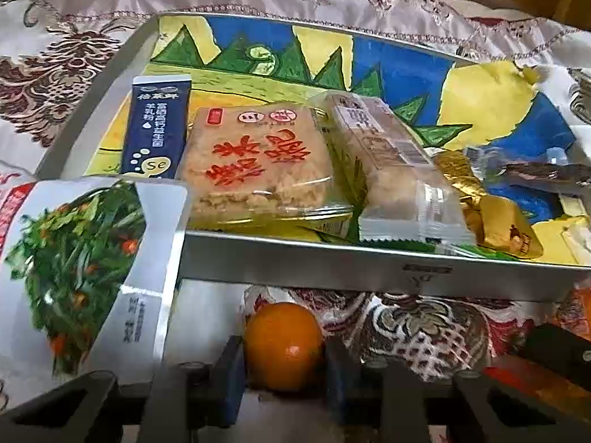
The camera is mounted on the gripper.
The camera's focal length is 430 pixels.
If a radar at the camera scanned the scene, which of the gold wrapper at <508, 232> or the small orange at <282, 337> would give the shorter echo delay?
The small orange.
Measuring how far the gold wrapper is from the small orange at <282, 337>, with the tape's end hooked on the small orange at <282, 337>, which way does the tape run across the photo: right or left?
Right.
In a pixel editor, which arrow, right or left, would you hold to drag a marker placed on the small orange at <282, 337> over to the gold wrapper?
Right.
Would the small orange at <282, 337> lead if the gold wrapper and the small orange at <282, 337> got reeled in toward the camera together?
Yes.
